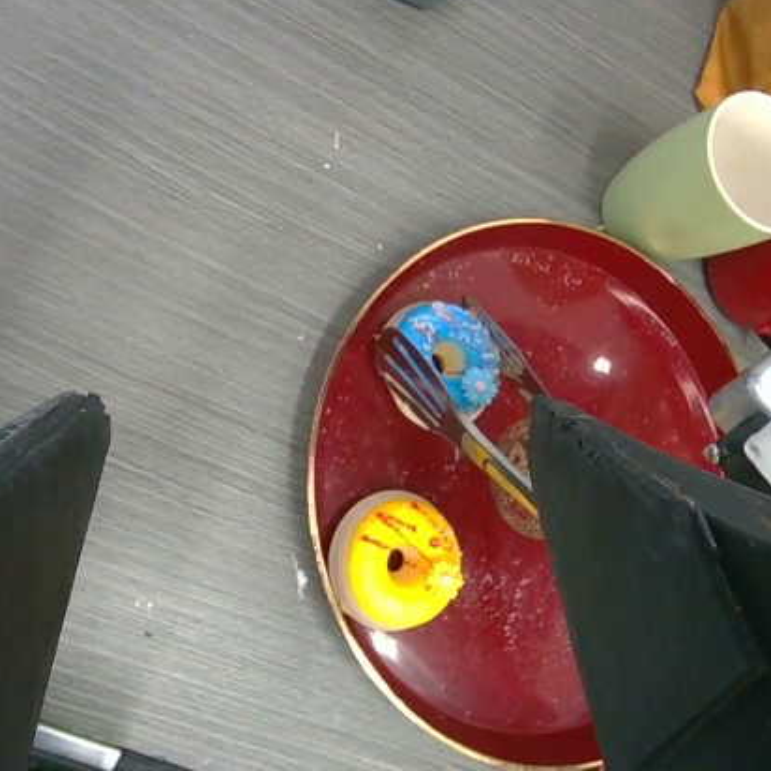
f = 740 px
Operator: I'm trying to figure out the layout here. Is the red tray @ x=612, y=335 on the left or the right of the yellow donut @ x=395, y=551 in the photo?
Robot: right
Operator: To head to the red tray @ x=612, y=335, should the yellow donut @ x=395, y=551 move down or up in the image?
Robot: up
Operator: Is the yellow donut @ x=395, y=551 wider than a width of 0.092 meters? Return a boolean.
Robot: false
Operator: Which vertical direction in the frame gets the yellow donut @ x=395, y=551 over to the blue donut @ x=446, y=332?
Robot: up
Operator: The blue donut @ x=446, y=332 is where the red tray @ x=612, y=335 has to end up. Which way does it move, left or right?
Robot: left
